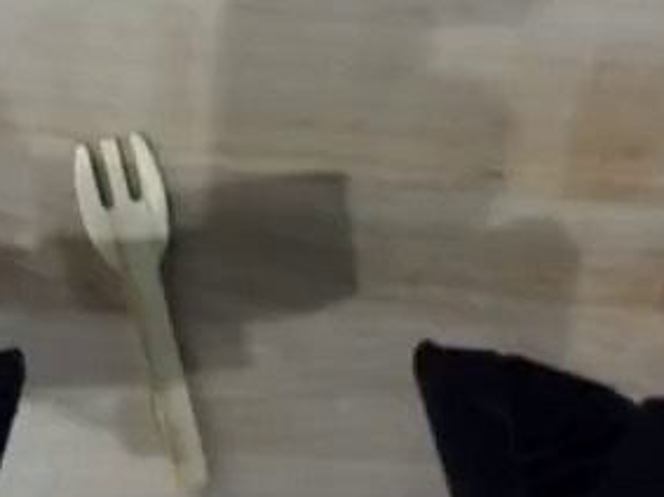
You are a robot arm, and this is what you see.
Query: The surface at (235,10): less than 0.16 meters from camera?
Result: no
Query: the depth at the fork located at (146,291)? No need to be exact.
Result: The fork located at (146,291) sits about 0.25 meters away.
